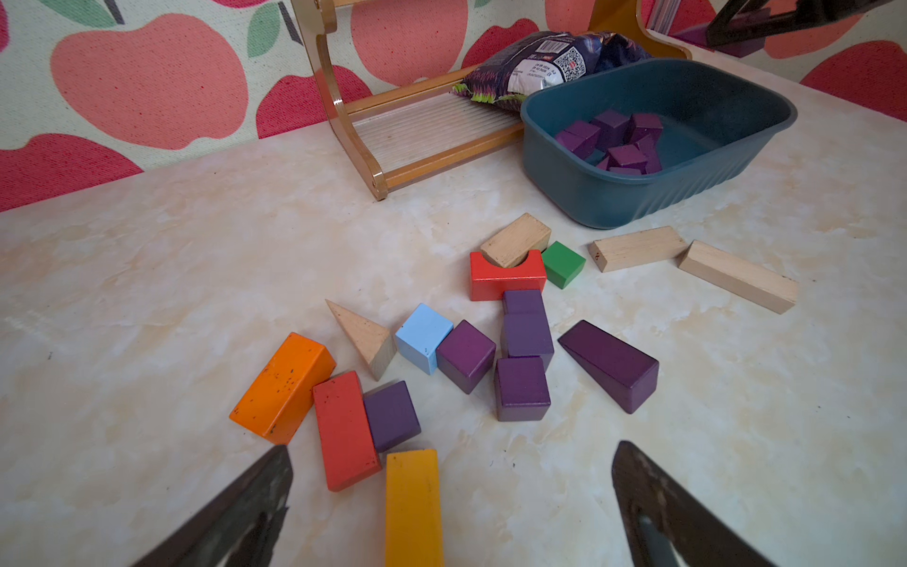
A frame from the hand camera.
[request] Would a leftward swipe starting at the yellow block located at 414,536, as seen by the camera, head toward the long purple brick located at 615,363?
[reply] no
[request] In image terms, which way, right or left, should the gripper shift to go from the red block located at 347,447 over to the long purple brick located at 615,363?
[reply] right
